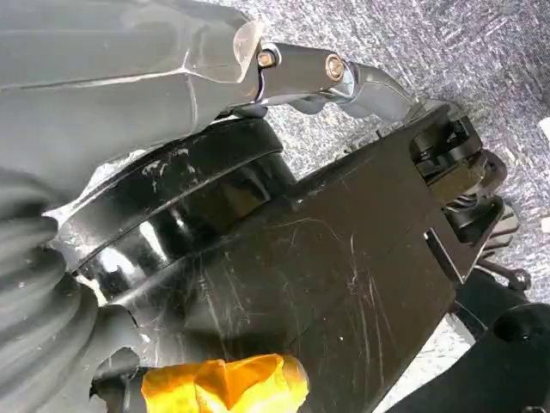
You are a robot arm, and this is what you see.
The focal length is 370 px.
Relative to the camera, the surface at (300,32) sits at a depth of 0.527m.
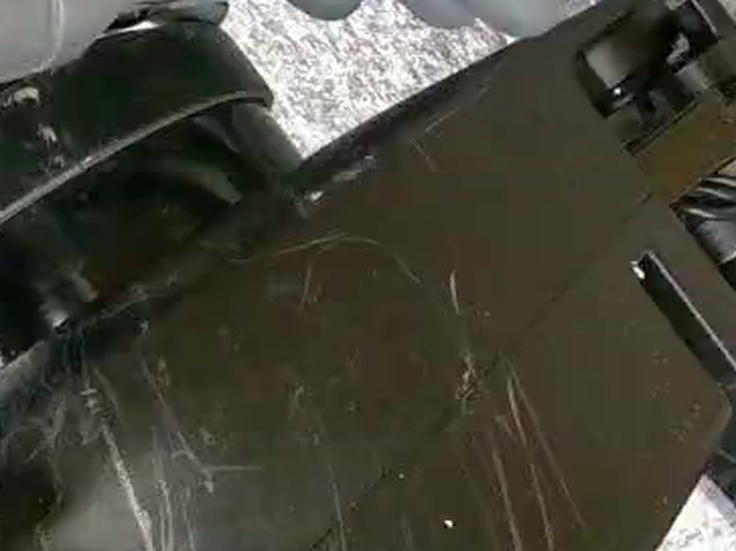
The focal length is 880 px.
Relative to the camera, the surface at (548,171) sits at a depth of 0.180m.
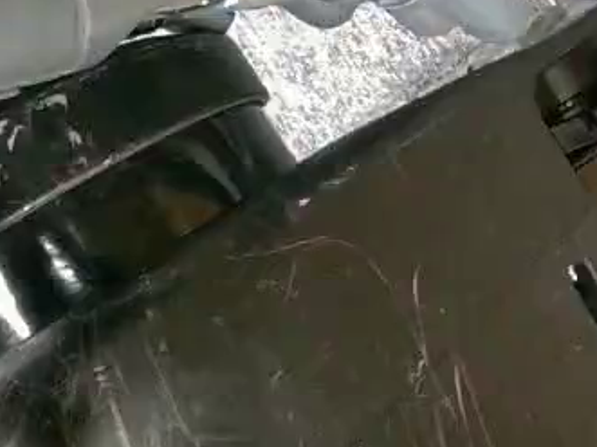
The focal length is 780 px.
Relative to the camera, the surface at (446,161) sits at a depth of 0.177m.
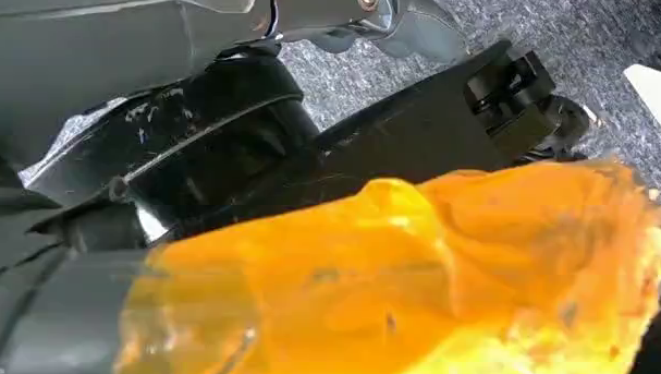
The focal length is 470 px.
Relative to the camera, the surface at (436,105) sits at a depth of 0.187m.
